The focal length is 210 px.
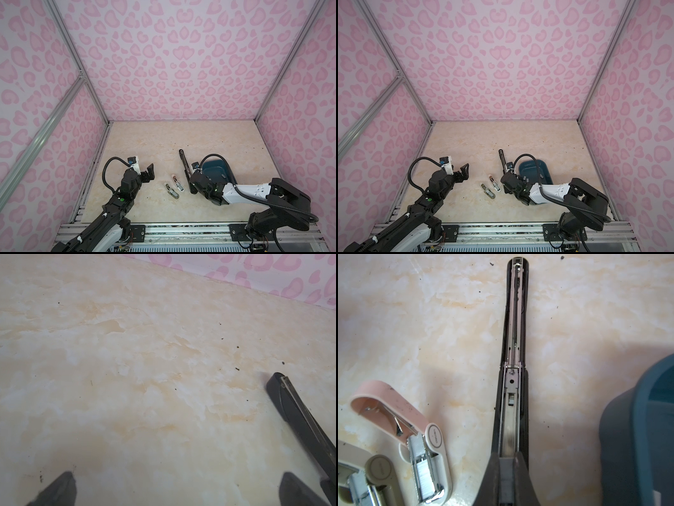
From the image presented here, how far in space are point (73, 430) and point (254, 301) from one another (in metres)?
0.46

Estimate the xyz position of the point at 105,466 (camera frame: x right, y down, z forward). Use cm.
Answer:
(-6.0, 7.8, 21.6)

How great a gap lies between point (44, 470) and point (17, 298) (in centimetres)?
24.0

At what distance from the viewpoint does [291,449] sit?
0.28 m

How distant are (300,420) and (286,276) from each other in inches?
16.74

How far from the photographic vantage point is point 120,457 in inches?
8.81

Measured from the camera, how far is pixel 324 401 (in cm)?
35.0

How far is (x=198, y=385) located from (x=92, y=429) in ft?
0.48

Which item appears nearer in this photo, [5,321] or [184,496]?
[184,496]

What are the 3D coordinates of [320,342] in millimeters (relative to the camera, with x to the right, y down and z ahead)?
(340, -79, 456)

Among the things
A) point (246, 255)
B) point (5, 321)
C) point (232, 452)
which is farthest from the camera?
point (246, 255)

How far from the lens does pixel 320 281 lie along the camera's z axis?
21.71 inches

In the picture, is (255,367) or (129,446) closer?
(129,446)

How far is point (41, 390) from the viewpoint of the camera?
0.792 ft

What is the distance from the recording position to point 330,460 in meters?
0.25

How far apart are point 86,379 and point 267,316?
406mm

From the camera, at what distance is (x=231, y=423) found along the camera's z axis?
279mm

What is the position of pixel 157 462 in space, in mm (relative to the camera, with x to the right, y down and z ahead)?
(-10, 80, 230)

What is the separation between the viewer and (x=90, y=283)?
36.9 centimetres

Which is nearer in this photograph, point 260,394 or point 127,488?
point 127,488

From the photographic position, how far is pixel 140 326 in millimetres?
339

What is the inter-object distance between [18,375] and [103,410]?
0.332ft

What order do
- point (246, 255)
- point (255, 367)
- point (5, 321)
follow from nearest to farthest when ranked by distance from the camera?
point (5, 321) < point (255, 367) < point (246, 255)
